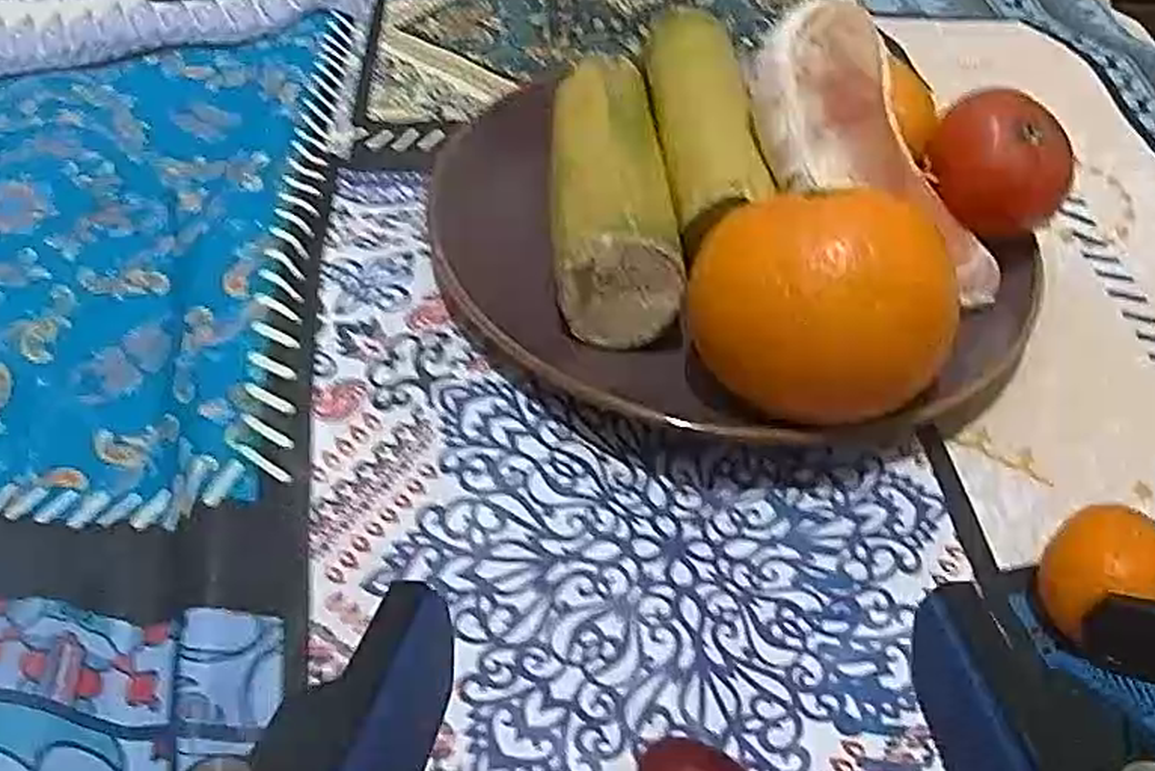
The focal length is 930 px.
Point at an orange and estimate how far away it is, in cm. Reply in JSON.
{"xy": [817, 297], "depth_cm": 20.7}
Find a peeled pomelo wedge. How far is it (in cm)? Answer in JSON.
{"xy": [817, 80], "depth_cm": 26.6}
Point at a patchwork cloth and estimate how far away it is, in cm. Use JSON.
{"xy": [39, 420], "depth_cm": 22.4}
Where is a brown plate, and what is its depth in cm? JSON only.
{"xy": [492, 168], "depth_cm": 29.6}
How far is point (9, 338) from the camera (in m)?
0.233
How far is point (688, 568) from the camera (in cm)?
21.8
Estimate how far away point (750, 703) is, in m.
0.198
